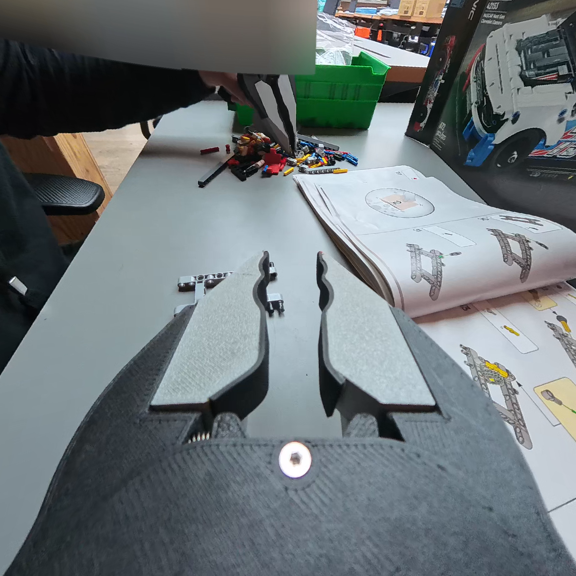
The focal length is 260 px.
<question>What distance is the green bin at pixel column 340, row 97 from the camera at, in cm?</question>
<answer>roughly 48.3 cm</answer>
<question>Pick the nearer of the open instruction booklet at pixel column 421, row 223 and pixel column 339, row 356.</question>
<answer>pixel column 339, row 356</answer>
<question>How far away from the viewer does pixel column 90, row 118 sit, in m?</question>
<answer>roughly 0.399 m</answer>
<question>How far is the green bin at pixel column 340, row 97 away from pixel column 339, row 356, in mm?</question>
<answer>roughly 562 mm</answer>
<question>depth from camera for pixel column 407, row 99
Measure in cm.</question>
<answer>roughly 75.2 cm</answer>
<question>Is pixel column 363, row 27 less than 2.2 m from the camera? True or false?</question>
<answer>false</answer>
